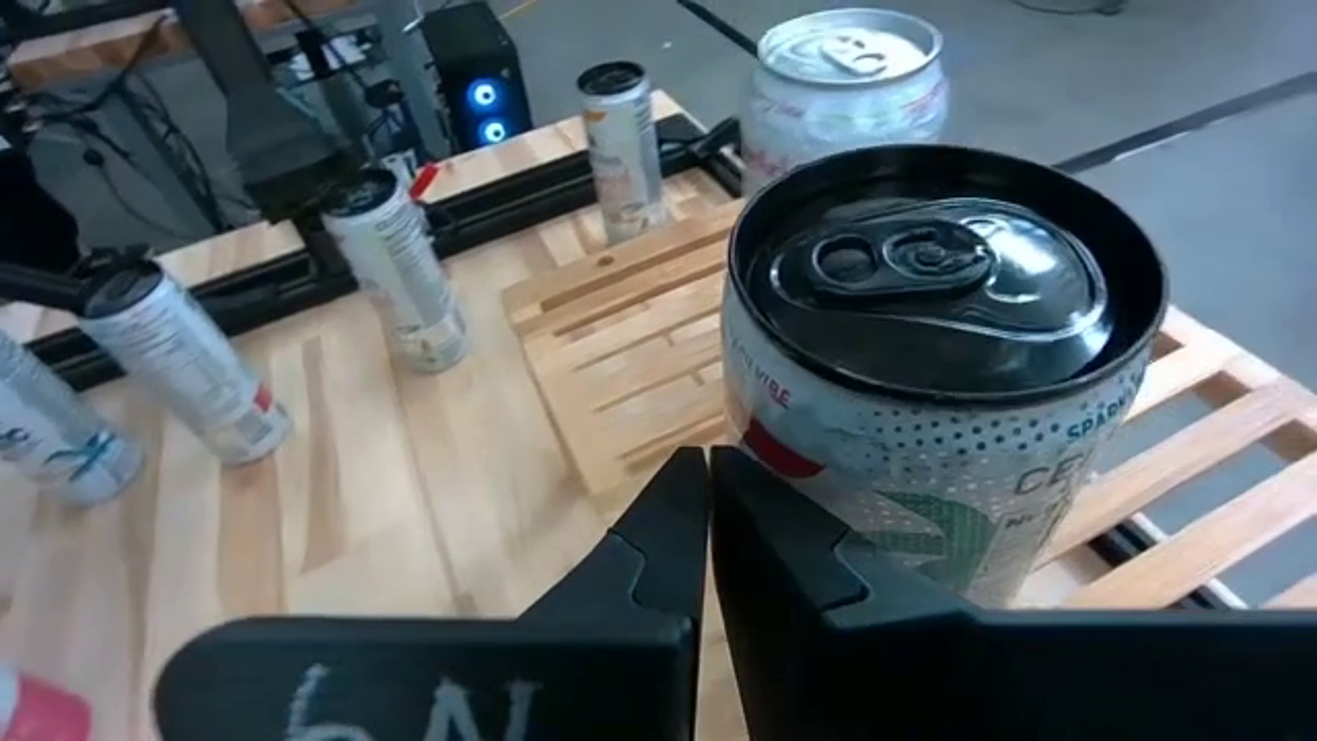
1. A robot must accept the correct claim about distance to the camera. Which does it accept: the tall can at (x=943, y=301) is nearer or the silver can at (x=377, y=227) is nearer?
the tall can is nearer
2. Which has fewer pixel columns between it and the image's right edge: the silver can at (x=377, y=227) or the tall can at (x=943, y=301)?
the tall can
3. The tall can at (x=943, y=301) should sit in the middle of the final image. Trimming is not allowed, only adding canvas: which side, right or left?
right
4. Suppose another picture is butted against this photo's right edge. Is the silver can at (x=377, y=227) nearer that shared border than the opposite edge?
no
5. If the camera faces along -z, as in OpenGL, which would have the smaller z coordinate, the silver can at (x=377, y=227) or the tall can at (x=943, y=301)?
the silver can
